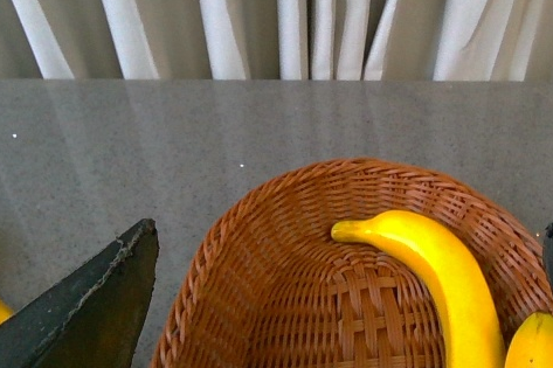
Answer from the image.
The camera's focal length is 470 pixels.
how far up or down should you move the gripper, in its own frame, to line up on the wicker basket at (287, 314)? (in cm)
down 21.6 cm
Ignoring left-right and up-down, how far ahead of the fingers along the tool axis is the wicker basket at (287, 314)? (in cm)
15.0 cm
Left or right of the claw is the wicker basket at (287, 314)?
left
